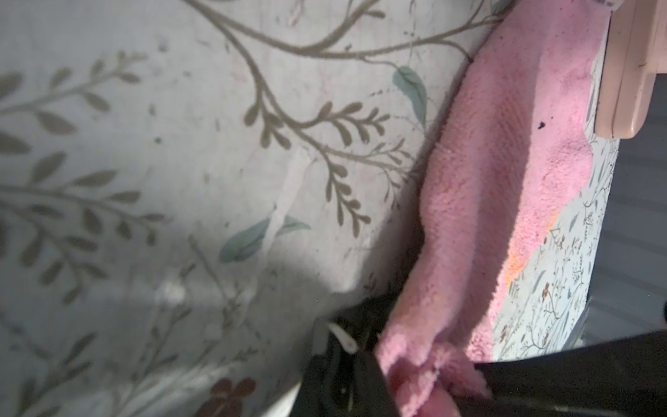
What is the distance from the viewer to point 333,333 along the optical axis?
10.4 centimetres

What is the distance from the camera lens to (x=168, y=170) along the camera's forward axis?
2.49 inches

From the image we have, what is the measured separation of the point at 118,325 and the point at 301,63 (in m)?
0.06

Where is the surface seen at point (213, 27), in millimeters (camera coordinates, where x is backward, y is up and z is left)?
(-62, 31, 22)

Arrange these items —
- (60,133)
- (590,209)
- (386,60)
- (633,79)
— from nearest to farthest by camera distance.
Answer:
(60,133) < (386,60) < (633,79) < (590,209)

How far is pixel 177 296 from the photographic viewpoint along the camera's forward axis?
71 mm

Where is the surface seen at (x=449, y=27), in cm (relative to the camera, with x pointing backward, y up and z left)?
(-11.4, 5.9, -4.0)

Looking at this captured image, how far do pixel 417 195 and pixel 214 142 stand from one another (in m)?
0.08

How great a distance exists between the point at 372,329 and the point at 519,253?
5.35 inches

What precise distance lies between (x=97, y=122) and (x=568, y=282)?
459 mm

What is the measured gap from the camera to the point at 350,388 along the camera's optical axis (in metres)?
0.10

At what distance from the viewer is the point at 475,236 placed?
0.404 feet

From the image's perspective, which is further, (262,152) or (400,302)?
(400,302)

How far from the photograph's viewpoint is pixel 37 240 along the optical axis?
5.3 cm

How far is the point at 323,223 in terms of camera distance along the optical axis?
95mm

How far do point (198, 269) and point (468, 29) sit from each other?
0.12m

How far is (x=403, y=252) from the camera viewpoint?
127 millimetres

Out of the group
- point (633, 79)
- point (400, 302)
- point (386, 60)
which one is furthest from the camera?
point (633, 79)

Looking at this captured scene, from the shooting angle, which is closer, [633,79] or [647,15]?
[647,15]

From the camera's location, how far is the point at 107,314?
0.06m

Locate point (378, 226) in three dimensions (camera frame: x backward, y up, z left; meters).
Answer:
(-0.113, -0.005, -0.015)

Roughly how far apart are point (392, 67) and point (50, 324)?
9.4cm

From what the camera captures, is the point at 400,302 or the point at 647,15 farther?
the point at 647,15
